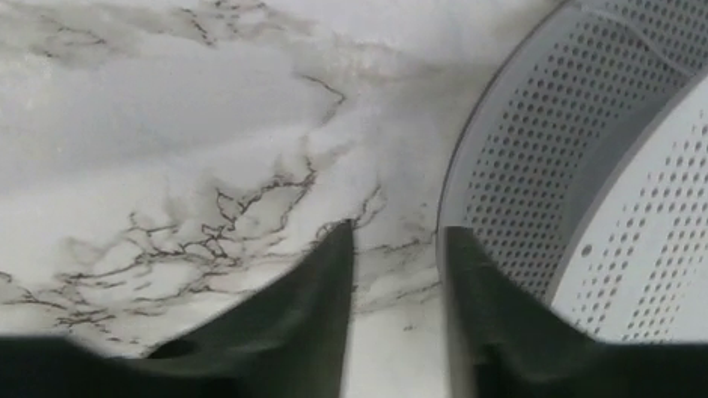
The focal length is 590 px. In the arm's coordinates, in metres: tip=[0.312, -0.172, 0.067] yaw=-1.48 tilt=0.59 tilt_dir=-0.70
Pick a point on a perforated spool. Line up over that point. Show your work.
Perforated spool: at (616, 50)
Spot straight below the gripper: (340, 159)
Offset right in the image ≈ 0.104 m
Offset up in the image ≈ 0.025 m
Image right, in the arm's axes = (cos(yaw), sin(yaw)) = (cos(-1.48), sin(-1.48)) = (0.091, -0.996)
Image up, in the arm's axes = (-sin(yaw), cos(yaw)) = (0.996, 0.091)
Move = offset right × image right + offset up × image up = 0.104 × (0.091, -0.996) + 0.025 × (0.996, 0.091) = (0.034, -0.101) m
New position = tip + move = (0.312, -0.172) + (0.034, -0.101) = (0.346, -0.273) m
Length of the move = √(0.034² + (-0.101)²) = 0.107 m
Lined up before moving (within 0.02 m)? 0.107 ≥ 0.02, so no
